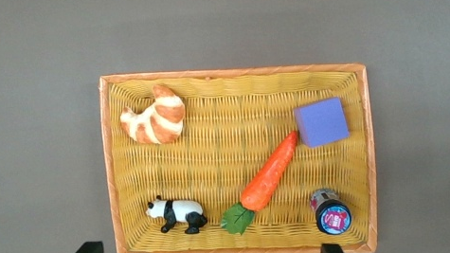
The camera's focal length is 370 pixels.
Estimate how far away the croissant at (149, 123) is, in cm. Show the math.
Physical size ≈ 9.6 cm
Edge pixels: (132, 137), (181, 100)
Size in pixels = √((181 − 132)² + (137 − 100)²) = 61 px
Distance from the camera = focal length × physical size ÷ size in pixels = 370 × 9.6 ÷ 61 = 58.2 cm
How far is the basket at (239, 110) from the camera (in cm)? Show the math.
Physical size ≈ 40.0 cm
Edge pixels: (106, 169), (373, 157)
Size in pixels = √((373 − 106)² + (169 − 157)²) = 267 px
Distance from the camera = focal length × physical size ÷ size in pixels = 370 × 40.0 ÷ 267 = 55.4 cm
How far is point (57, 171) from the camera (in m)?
0.620
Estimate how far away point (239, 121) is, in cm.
60.4
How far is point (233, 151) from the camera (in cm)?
60.7
